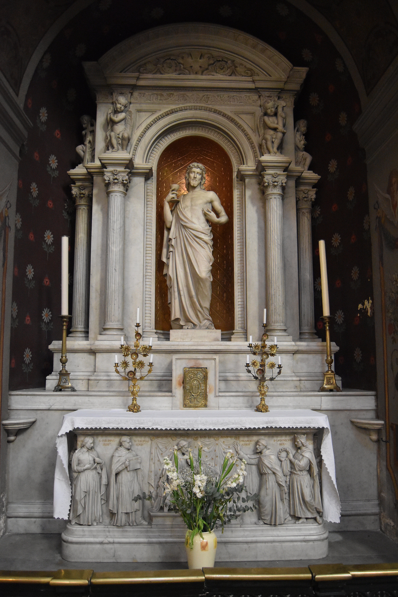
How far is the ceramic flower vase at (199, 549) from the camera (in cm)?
378.1
